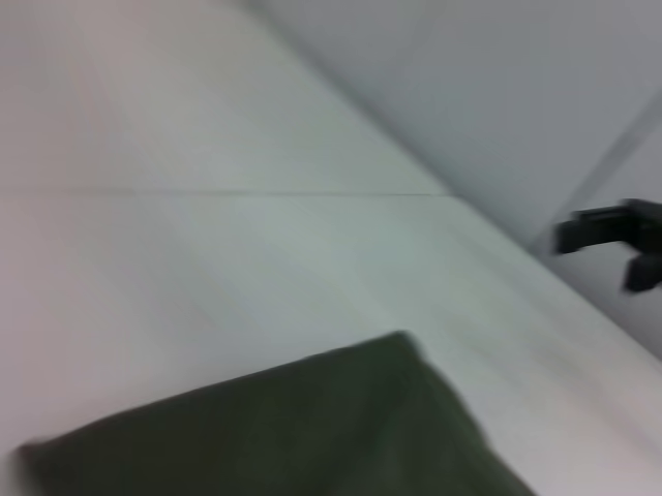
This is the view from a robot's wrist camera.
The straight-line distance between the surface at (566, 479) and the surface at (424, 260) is 27.6 cm.
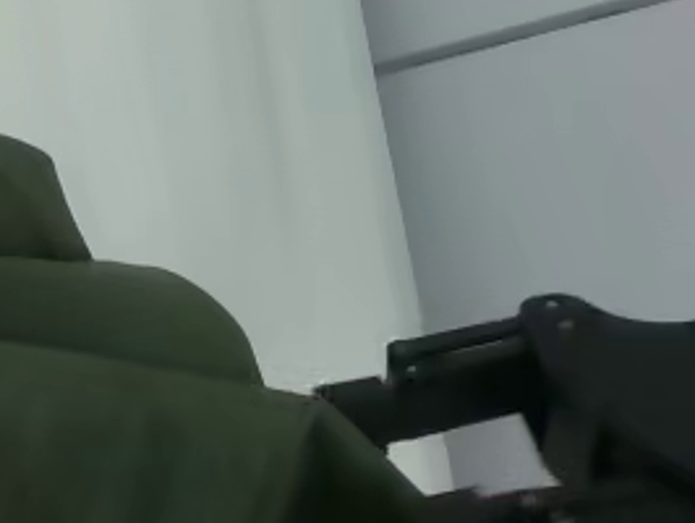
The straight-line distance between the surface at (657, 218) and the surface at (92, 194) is 43.0 cm.
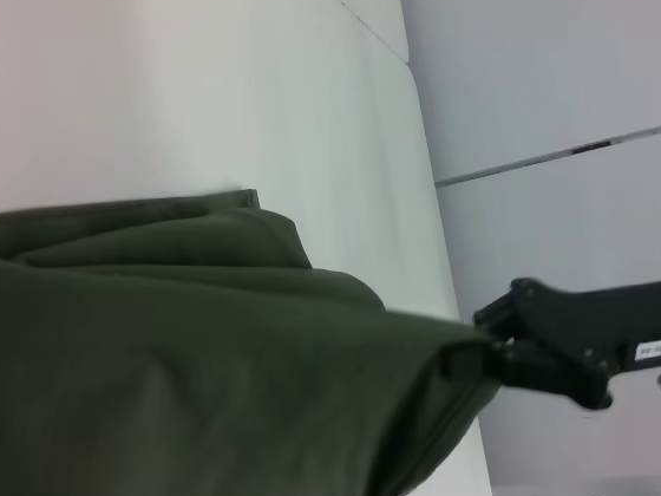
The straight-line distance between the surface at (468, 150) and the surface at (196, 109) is 52.6 cm.
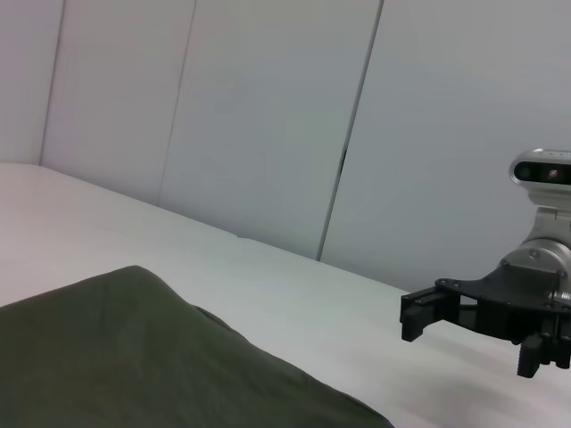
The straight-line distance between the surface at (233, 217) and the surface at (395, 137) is 33.3 cm.
